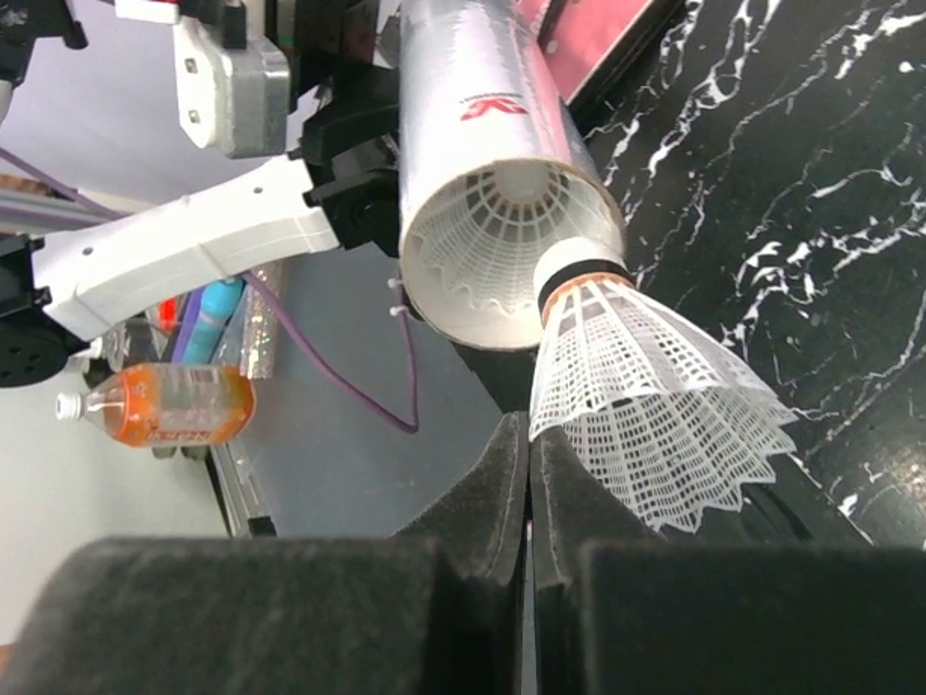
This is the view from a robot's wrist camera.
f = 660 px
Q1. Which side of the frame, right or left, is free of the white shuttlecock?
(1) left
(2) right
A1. 1

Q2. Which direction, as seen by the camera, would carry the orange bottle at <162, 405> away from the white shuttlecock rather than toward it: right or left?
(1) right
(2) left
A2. 2

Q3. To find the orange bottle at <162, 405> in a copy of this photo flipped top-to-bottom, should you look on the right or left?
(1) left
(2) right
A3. 1

